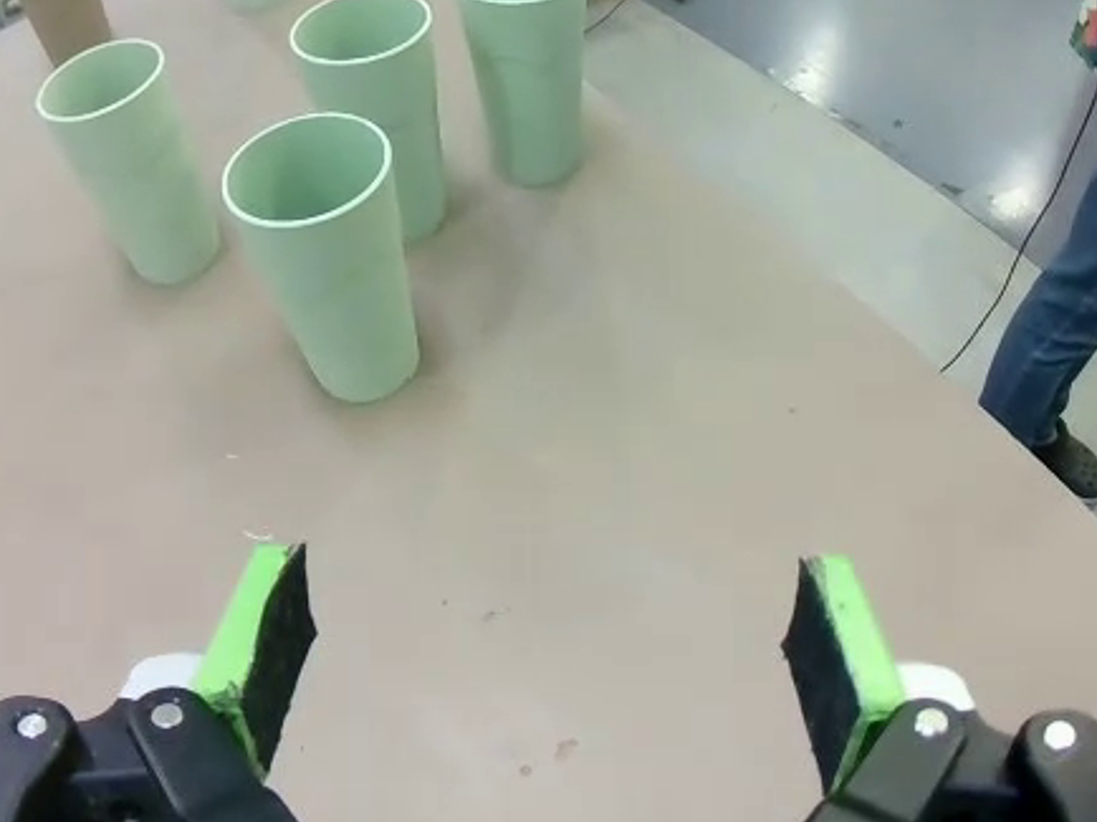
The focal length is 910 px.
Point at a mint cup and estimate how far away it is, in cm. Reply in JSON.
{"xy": [307, 190], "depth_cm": 50.5}
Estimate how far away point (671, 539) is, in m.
0.466
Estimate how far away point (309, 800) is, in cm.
39.0
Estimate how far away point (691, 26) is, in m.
2.459
